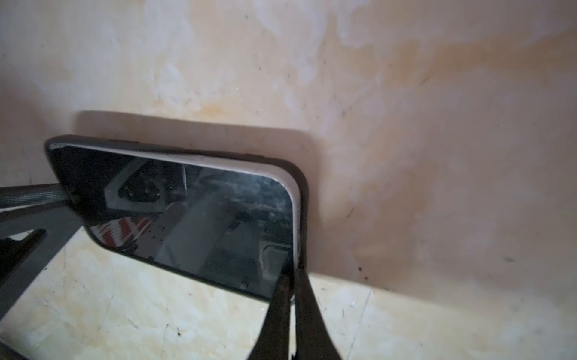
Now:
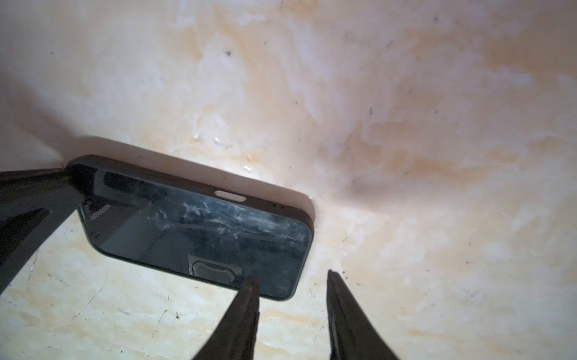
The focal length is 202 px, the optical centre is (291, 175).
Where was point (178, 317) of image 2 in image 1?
[179, 334]
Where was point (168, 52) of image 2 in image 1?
[117, 6]
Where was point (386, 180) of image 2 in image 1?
[393, 100]
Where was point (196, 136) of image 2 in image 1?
[156, 97]
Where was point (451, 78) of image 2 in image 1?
out of view
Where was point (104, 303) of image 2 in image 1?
[117, 313]
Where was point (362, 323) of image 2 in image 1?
on the gripper
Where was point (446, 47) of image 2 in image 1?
out of view
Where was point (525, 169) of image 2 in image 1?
out of view
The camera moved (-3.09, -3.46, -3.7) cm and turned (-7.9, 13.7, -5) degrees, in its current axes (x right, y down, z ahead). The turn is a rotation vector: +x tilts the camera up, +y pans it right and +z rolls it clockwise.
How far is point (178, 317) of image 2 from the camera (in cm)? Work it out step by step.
In image 1: (179, 334)
Lens distortion: small, but non-square pixels can throw off triangulation
Depth: about 18.4 cm
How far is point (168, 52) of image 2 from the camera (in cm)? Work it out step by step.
In image 1: (117, 6)
Lens distortion: small, but non-square pixels can throw off triangulation
Depth: about 9.7 cm
